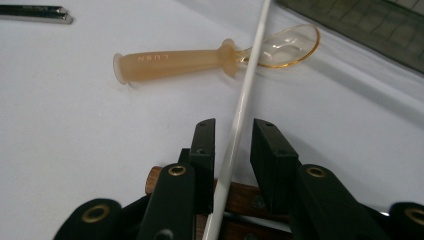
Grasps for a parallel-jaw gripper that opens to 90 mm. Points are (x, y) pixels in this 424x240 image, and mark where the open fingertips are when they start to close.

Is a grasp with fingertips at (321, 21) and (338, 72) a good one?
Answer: No

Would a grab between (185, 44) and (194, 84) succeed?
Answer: Yes

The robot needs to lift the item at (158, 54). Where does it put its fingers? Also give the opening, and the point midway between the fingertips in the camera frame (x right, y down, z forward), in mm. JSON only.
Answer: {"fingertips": [[210, 101], [214, 21]], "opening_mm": 64, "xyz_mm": [0, -41, 146]}

